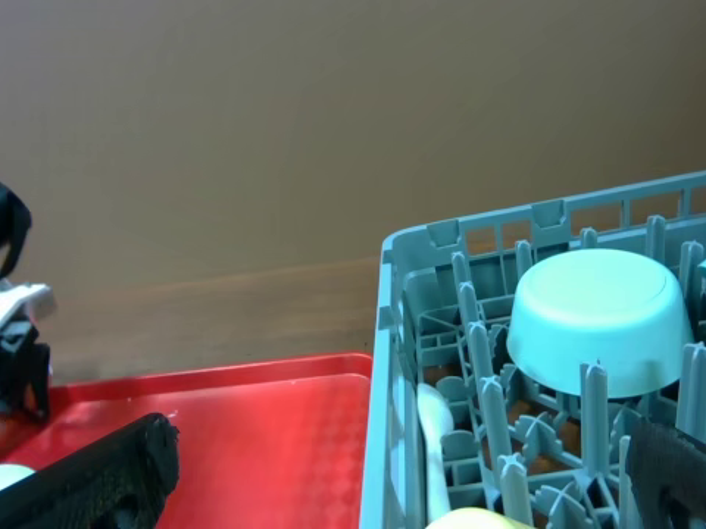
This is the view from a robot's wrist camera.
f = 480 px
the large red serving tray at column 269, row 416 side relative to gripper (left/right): Left.
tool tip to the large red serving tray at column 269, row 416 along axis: 23.3 cm.
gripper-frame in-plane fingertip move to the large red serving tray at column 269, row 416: Left 11.0 cm and down 20.8 cm.
